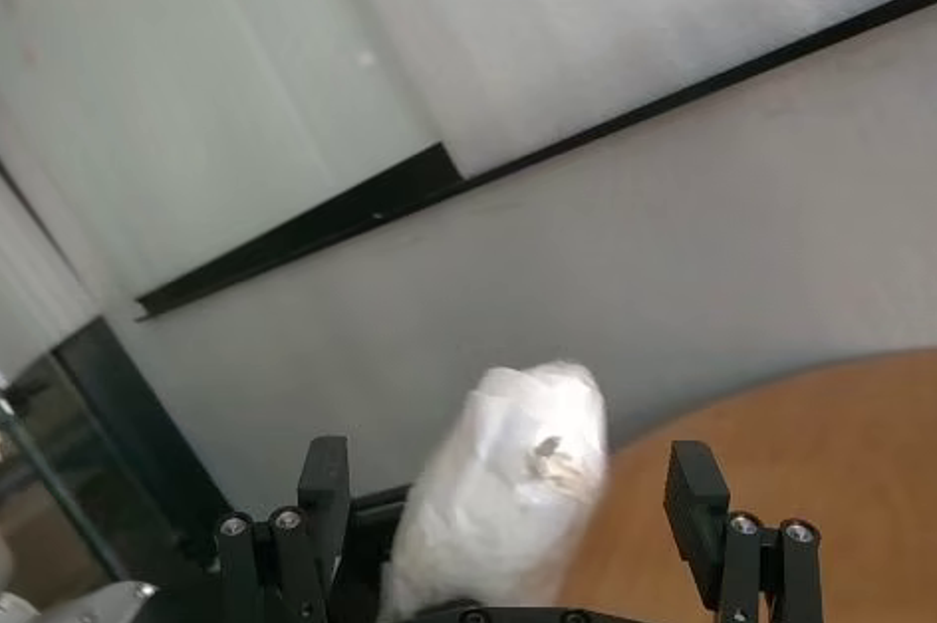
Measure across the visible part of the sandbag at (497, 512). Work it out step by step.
Physical span ≈ 6.7 cm
Opposite edges: (459, 598), (565, 361)
Apparent span = sqrt((565 - 459)^2 + (598 - 361)^2) = 260 px
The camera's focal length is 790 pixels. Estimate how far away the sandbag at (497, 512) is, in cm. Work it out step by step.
Distance from the camera = focal length * physical span / apparent span = 790 * 6.7 / 260 = 20.4 cm
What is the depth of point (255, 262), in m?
1.319
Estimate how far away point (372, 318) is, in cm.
112.3
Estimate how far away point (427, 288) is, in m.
0.979
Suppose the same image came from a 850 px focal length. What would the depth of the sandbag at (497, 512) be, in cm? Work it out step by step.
Distance from the camera = focal length * physical span / apparent span = 850 * 6.7 / 260 = 21.9 cm
